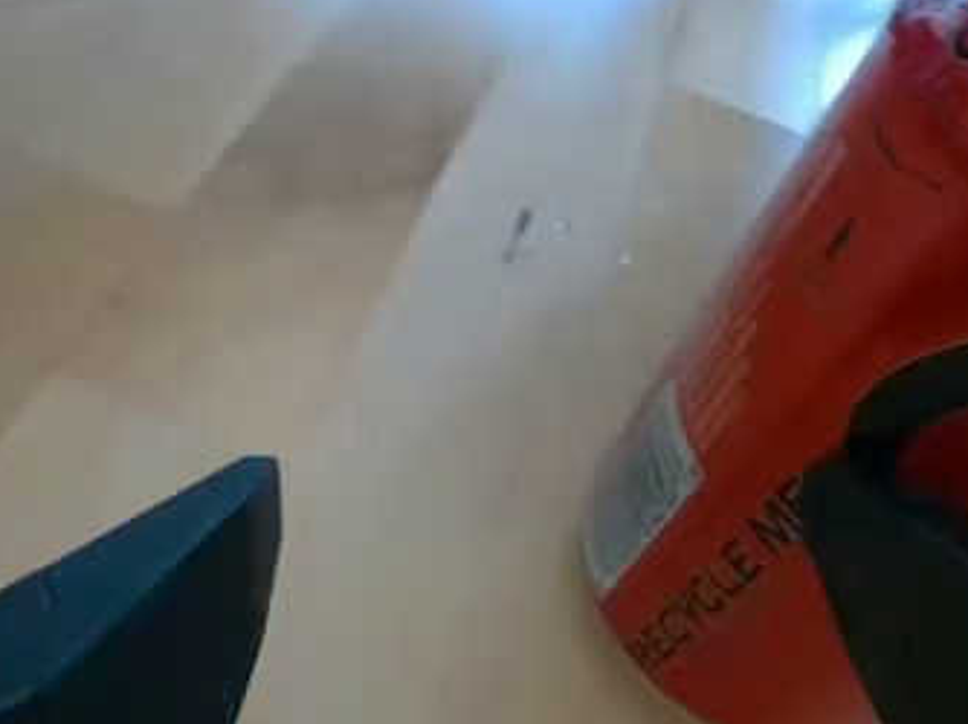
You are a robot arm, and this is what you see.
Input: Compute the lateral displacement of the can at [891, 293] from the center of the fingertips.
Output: 3.3 cm to the right.
